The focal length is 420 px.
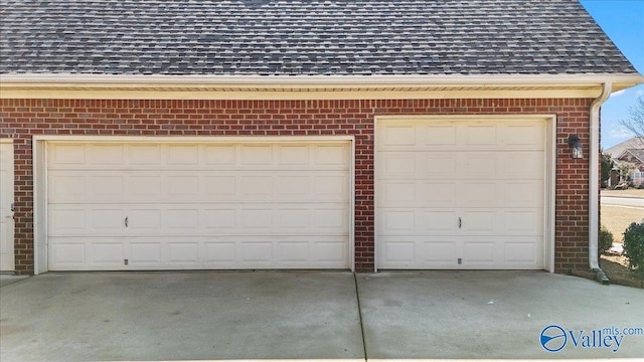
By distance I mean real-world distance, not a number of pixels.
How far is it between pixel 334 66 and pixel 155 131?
112 inches

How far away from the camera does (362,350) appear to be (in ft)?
12.1

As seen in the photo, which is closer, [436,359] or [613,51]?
[436,359]

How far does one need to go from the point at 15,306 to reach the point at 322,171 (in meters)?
4.24

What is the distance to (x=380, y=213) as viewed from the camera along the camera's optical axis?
6.45m

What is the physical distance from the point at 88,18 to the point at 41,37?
0.81m

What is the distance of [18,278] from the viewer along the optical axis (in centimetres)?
616

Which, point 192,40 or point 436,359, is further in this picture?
point 192,40

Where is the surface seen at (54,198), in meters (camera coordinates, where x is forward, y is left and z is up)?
(6.40, 4.08, -0.27)

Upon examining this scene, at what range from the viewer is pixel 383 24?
277 inches

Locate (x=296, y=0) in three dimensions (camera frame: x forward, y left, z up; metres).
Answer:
(7.59, 0.46, 3.27)

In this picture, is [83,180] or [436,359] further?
[83,180]

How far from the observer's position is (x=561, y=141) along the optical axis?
621cm

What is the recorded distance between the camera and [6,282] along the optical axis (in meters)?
5.94

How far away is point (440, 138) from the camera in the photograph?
252 inches

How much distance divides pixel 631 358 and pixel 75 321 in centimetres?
529

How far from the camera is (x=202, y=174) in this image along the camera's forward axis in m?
6.47

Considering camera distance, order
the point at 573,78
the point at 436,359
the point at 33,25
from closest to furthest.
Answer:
the point at 436,359
the point at 573,78
the point at 33,25

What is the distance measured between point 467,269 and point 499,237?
0.70m

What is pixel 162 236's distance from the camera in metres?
6.48

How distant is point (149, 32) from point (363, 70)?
11.9 feet

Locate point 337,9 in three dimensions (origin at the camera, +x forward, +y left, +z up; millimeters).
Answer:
(7414, -276, 3031)

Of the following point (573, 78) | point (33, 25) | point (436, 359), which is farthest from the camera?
point (33, 25)
